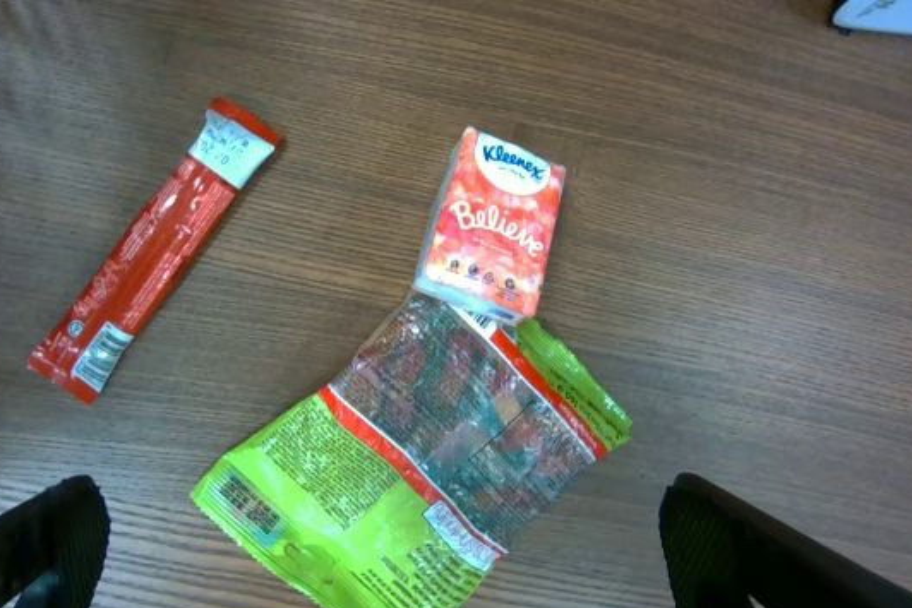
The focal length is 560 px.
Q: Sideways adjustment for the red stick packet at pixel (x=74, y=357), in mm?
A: Left by 142 millimeters.
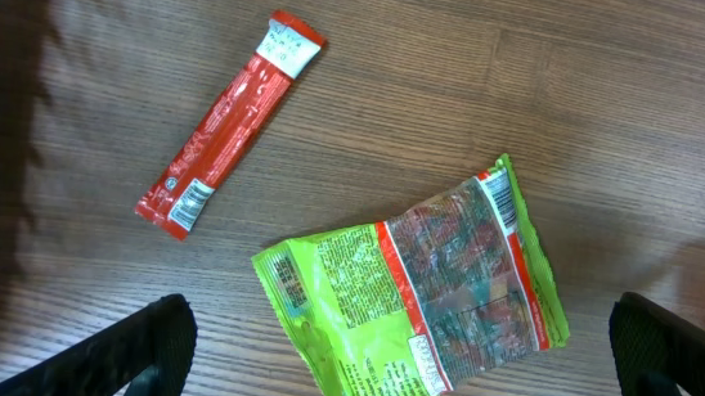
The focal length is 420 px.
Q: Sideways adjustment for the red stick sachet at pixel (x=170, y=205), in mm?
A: Left by 142 millimeters.
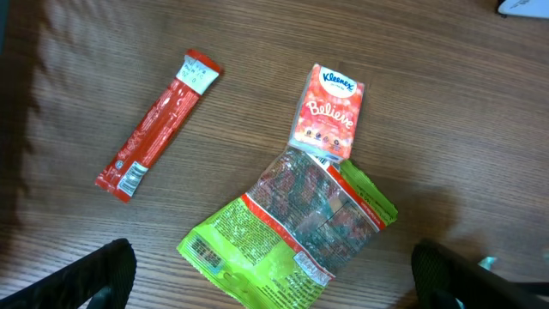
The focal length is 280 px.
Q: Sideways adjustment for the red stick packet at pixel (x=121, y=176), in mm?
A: Left by 139 millimeters.
